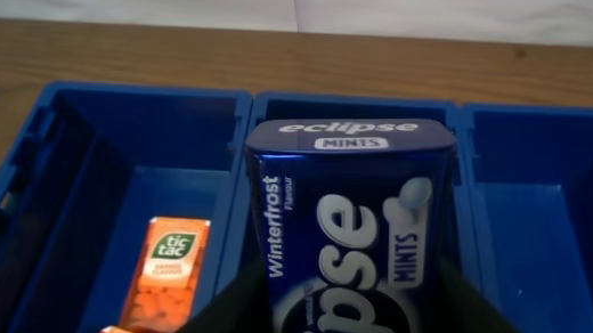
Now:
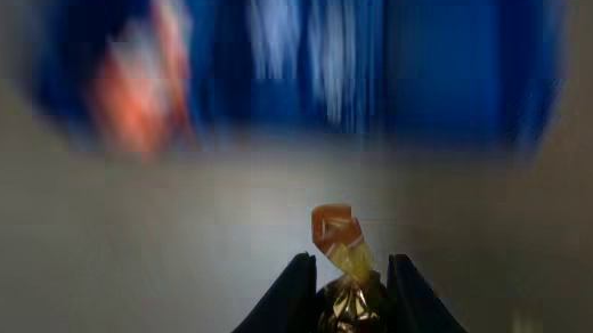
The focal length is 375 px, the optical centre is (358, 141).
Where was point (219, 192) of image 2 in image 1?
out of view
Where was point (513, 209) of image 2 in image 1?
out of view
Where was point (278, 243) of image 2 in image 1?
out of view
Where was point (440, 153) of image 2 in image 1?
out of view
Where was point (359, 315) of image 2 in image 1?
moved
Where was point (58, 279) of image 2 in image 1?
out of view
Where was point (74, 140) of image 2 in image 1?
out of view
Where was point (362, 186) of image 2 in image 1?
out of view
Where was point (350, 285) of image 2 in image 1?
moved
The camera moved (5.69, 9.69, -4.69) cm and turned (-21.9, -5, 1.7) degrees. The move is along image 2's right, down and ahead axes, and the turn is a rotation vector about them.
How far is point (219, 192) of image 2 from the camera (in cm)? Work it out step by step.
Match in image 1: out of view, so can't triangulate
Depth by eye ≈ 26.2 cm
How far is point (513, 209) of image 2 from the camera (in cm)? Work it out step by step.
Match in image 1: out of view, so can't triangulate
Depth by eye ≈ 25.2 cm
